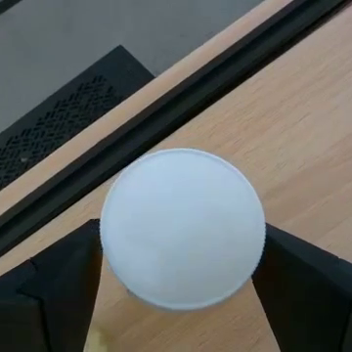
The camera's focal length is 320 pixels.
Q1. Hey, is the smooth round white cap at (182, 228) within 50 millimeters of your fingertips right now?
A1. Yes.

